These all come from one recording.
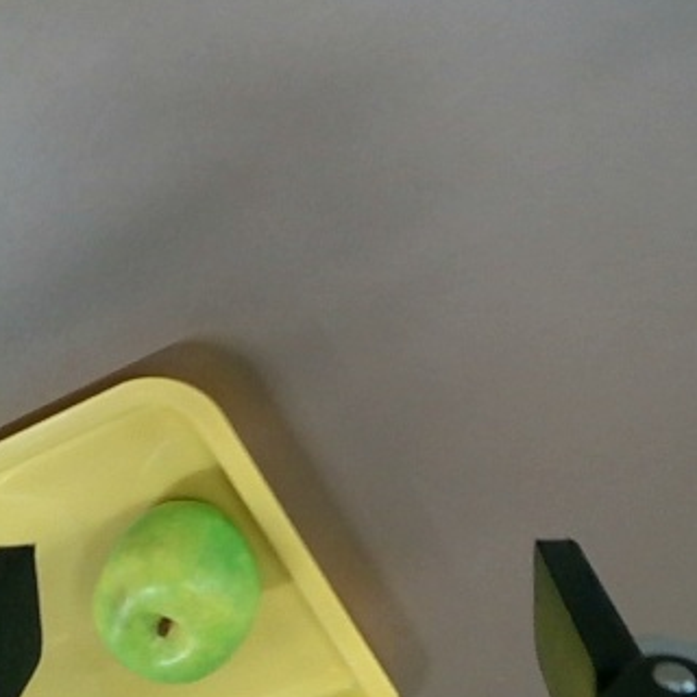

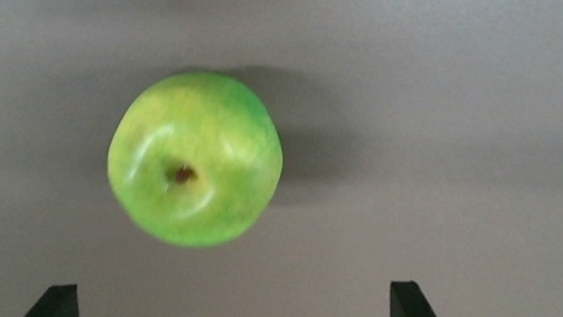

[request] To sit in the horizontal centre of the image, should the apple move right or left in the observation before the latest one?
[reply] right
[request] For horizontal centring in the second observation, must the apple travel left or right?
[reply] right
